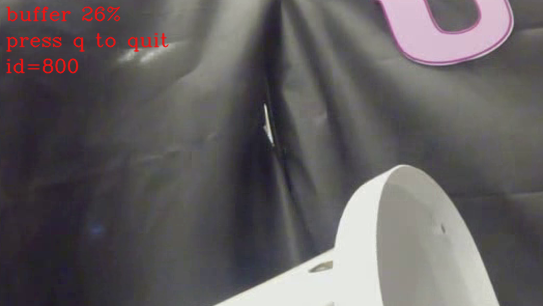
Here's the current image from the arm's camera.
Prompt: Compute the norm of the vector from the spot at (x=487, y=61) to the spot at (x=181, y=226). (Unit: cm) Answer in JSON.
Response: {"estimate_cm": 71.3}

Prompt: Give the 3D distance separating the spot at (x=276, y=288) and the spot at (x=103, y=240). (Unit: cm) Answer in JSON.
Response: {"estimate_cm": 38.3}

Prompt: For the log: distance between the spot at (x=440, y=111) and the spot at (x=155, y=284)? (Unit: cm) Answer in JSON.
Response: {"estimate_cm": 68.9}

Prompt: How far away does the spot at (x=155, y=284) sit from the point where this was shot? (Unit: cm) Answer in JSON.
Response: {"estimate_cm": 52.8}

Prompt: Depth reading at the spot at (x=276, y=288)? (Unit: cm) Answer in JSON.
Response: {"estimate_cm": 29.4}

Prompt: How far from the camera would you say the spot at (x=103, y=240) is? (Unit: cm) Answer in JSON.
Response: {"estimate_cm": 52.7}

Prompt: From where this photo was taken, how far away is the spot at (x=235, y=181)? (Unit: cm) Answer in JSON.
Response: {"estimate_cm": 64.8}

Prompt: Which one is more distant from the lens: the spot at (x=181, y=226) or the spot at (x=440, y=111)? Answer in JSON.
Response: {"estimate": "spot at (x=440, y=111)"}

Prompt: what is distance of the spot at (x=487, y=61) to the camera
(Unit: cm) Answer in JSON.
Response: {"estimate_cm": 60.7}

